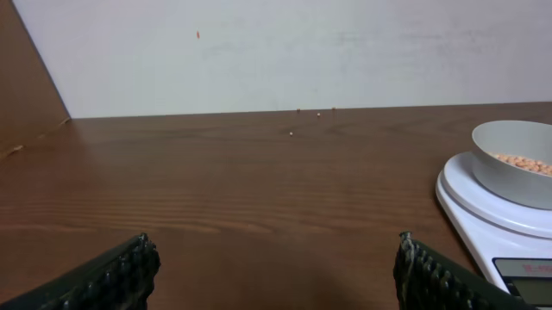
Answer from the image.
Measured against the claw, the bowl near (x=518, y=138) lies right.
For the fingers to line up with the scale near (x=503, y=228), the hand should shift 21.9 centimeters to the right.
